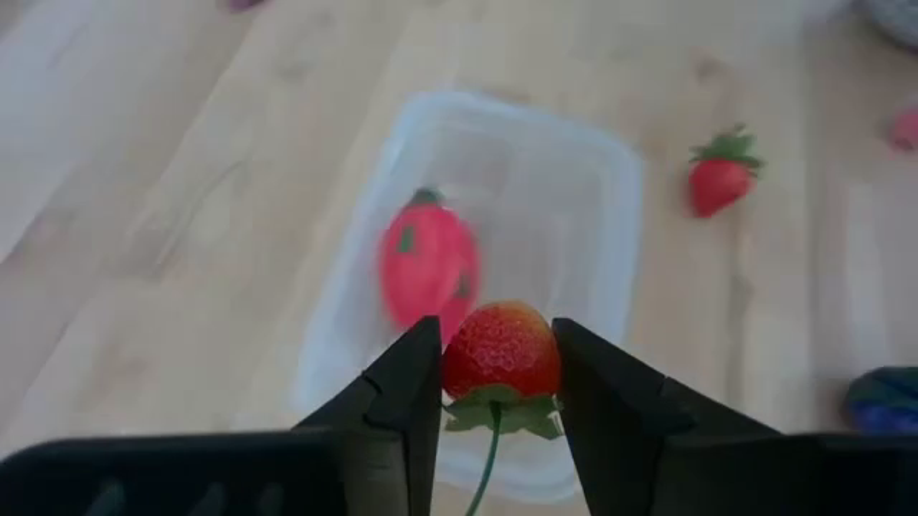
Query: Tell me how far into the scene the small strawberry located at (725, 172) sits, measured from the camera. Answer in cm. Roughly is fine. Just the number.
Result: 26
Query: How wide must the gripper open to fit around the red fruit located at (428, 251)? Answer in cm. Roughly is fine. Just the number.
Result: 5
